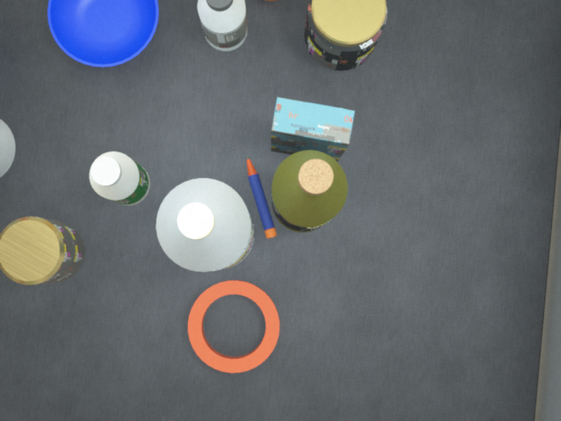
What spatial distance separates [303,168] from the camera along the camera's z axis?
28.61 inches

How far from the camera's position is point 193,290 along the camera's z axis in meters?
1.019

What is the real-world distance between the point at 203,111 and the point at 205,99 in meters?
0.014

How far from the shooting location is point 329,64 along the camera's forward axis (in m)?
1.007

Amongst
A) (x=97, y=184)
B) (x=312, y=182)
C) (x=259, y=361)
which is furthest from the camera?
(x=259, y=361)

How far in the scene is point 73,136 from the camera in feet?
3.374

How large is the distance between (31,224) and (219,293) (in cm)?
23.0

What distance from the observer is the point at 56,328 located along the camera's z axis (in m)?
1.014

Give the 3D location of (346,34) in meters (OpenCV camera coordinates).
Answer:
(0.072, -0.192, 0.918)

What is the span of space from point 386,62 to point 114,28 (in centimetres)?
33.6

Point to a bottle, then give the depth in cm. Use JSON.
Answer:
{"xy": [308, 191], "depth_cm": 72.5}

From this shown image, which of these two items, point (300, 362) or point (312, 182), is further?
point (300, 362)

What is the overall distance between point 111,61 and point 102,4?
3.13 inches

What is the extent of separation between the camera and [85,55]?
39.96 inches

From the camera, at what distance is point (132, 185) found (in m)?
0.922

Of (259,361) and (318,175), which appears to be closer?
(318,175)

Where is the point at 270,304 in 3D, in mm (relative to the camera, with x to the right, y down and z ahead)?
(-12, 111, 995)

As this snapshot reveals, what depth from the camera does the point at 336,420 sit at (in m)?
1.011
